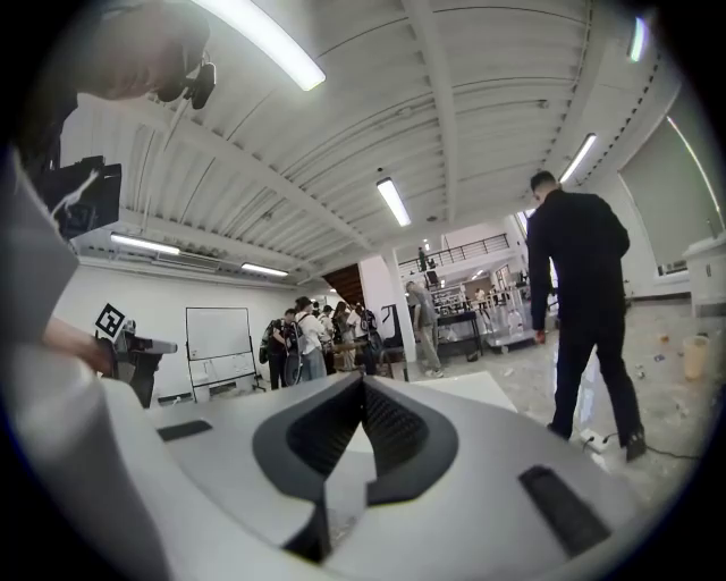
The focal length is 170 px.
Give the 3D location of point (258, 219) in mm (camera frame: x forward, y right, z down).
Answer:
(2393, -1693, -1078)

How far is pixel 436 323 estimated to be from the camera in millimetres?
2622

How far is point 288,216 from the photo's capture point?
8.258 ft

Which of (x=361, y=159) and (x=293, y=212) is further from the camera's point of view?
(x=293, y=212)

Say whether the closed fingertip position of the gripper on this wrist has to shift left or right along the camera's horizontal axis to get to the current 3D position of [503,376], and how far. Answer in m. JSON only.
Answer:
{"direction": "right", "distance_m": 1.851}

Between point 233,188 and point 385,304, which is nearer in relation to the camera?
point 233,188

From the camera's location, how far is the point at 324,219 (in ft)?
8.306

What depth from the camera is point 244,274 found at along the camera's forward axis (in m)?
4.238

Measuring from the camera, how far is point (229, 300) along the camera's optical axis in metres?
3.737

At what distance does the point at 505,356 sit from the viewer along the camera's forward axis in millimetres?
2252

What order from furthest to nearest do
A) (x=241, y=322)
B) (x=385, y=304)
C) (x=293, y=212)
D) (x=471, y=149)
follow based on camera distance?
1. (x=385, y=304)
2. (x=241, y=322)
3. (x=293, y=212)
4. (x=471, y=149)

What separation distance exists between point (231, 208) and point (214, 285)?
103.48 inches

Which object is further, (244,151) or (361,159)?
(361,159)

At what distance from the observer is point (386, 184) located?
5.996 feet

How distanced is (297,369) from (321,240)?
2.562m

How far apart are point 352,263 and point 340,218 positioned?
1754 mm

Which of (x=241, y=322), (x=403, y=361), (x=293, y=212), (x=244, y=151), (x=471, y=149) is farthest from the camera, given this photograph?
(x=403, y=361)

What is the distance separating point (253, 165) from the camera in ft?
4.558

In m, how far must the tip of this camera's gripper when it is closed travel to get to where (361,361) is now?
4.152

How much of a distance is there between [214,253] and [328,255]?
8.807ft

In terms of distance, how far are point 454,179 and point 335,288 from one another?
15.154ft

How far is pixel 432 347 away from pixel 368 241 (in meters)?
2.668

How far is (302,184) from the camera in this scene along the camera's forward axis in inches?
77.01

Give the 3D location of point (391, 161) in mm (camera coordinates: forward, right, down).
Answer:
(1834, 357, -1555)

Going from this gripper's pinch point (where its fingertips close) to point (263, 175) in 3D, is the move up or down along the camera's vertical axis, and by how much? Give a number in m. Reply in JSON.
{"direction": "up", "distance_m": 1.275}

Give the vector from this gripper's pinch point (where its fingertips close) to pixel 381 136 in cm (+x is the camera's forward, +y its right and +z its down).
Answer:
(136.1, 20.3, -164.8)

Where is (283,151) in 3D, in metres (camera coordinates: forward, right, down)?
(1.413, -0.839, -1.415)
